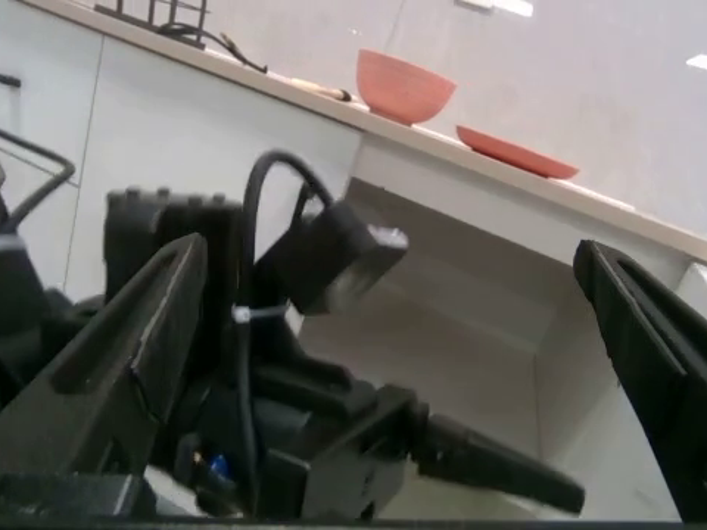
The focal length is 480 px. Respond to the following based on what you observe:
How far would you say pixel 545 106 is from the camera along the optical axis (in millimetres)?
1013

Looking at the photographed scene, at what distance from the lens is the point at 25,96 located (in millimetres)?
727

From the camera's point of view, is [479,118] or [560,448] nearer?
[560,448]

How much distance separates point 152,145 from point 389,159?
0.340 m

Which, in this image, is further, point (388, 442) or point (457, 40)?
point (457, 40)

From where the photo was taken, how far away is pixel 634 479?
43.3cm

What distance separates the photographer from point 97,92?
67.5 centimetres

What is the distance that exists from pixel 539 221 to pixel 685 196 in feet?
2.171

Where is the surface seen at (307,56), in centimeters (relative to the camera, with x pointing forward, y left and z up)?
(116.0, 11.3, 50.8)

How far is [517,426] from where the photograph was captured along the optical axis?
30.32 inches

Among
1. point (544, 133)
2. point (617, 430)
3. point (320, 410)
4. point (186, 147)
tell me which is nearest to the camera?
point (320, 410)

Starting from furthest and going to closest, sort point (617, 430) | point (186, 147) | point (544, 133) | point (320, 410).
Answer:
point (544, 133) → point (186, 147) → point (617, 430) → point (320, 410)

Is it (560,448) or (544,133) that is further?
(544,133)

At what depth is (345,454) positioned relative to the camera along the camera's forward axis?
0.176 meters

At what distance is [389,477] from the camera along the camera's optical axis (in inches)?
8.30

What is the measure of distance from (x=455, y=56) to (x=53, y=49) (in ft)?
2.512

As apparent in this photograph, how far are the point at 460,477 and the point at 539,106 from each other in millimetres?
993

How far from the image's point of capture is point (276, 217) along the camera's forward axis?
62.2 cm

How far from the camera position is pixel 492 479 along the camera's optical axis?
0.189 meters

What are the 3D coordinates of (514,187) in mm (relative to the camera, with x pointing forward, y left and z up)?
(514, -174, 84)

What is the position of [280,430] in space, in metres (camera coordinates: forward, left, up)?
(0.177, 0.027, -0.061)

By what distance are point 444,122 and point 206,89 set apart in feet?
2.021

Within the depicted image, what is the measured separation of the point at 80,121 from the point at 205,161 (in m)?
0.222
